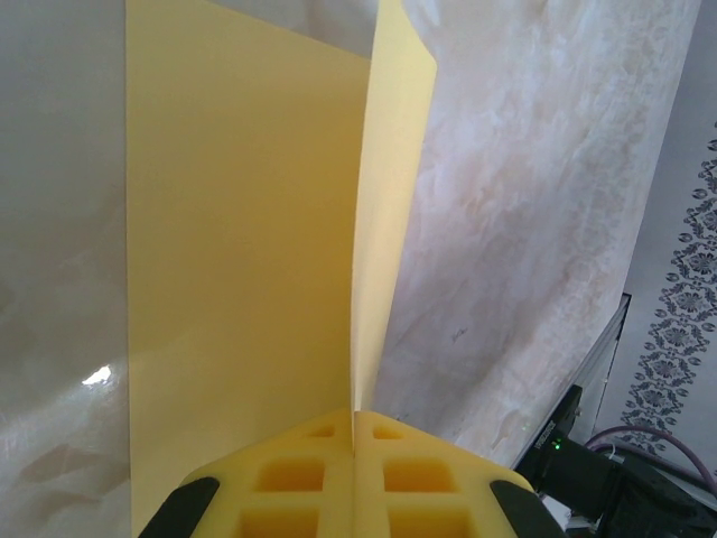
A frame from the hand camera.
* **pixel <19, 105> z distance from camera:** 7 cm
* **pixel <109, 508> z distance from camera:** 10 cm
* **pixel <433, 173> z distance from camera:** 17 cm
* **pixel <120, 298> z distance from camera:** 9 cm
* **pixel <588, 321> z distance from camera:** 47 cm
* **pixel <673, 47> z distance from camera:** 40 cm
